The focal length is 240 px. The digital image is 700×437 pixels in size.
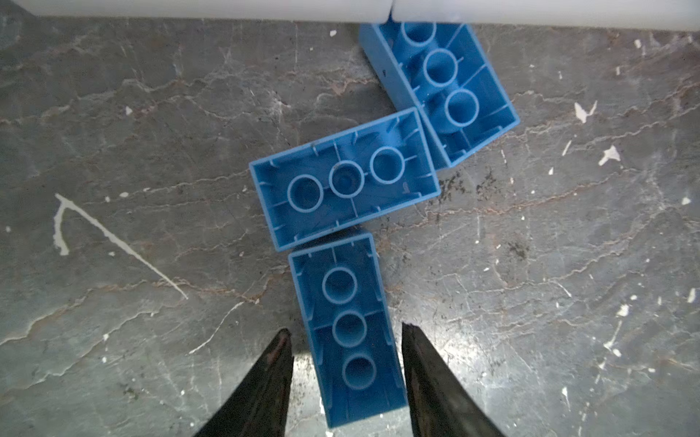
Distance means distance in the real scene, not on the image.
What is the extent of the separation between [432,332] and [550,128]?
10.7 cm

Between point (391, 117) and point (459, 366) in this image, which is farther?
point (459, 366)

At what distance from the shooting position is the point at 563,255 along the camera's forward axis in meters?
0.12

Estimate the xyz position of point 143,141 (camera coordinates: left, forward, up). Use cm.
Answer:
(9.1, 10.8, 2.7)

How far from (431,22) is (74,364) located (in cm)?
19.9

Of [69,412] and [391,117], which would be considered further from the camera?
[69,412]

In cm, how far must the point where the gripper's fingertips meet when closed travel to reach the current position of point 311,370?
3.3

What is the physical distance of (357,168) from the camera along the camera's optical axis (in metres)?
0.09

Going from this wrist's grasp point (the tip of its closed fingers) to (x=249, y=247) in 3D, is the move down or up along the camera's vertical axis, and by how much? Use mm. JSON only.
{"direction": "up", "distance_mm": 34}

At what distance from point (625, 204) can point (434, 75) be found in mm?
115

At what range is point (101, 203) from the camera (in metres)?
0.11

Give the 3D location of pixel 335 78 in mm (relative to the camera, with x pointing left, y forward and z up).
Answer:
(7, 111, 55)

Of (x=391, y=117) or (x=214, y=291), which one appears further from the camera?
(x=214, y=291)

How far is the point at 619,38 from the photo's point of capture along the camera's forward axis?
118 millimetres

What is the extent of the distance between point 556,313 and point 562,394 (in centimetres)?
3.8

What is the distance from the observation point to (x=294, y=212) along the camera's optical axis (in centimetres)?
9.4

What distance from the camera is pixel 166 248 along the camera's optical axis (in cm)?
10.9

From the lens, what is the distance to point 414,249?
0.378ft

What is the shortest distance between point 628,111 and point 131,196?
0.24m

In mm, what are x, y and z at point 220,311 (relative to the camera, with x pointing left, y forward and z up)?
(59, 111, -44)

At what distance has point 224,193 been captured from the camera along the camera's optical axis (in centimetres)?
11.0

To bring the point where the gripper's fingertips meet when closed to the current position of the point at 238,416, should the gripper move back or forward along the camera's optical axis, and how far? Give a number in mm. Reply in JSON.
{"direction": "back", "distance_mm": 37}

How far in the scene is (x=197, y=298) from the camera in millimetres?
111

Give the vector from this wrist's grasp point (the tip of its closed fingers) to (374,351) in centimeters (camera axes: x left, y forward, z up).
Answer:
(-1.0, 0.0, -0.1)

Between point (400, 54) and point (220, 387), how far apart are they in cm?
15.6
